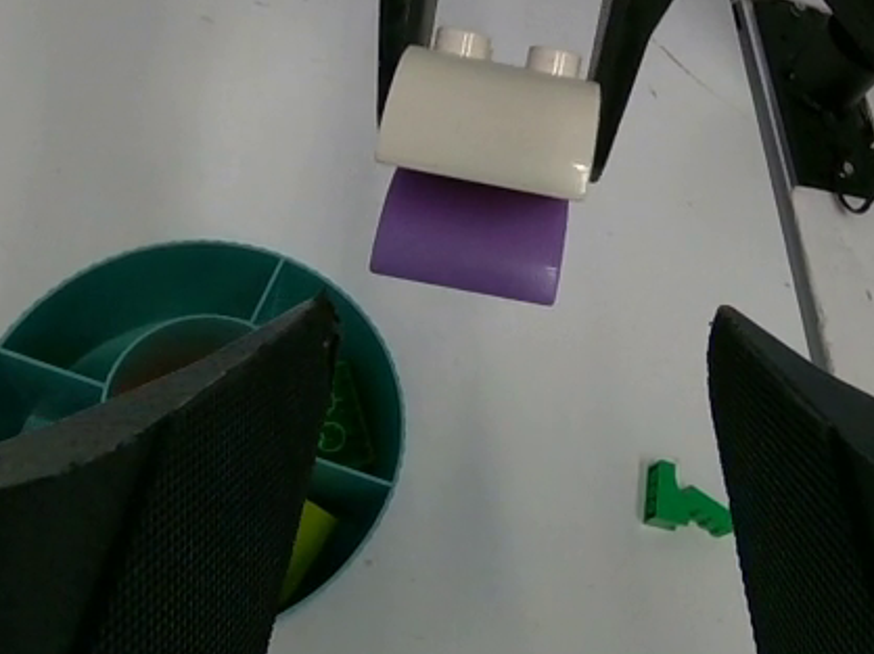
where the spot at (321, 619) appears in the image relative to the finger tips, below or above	below
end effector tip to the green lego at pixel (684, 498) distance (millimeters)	324
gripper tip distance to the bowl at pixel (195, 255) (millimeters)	228
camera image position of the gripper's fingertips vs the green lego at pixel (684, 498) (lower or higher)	higher
